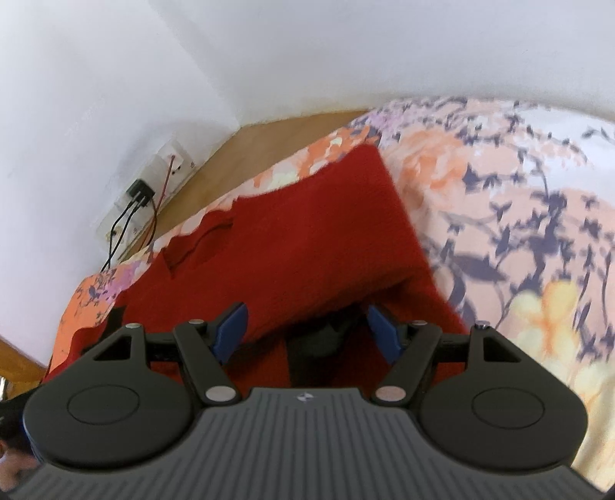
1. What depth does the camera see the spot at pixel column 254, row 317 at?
roughly 20 centimetres
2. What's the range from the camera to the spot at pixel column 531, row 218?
roughly 16 centimetres
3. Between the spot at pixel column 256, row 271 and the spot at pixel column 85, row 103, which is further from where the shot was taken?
the spot at pixel column 85, row 103
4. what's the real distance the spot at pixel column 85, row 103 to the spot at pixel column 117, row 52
roughly 13 centimetres
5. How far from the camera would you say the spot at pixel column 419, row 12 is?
roughly 22 centimetres
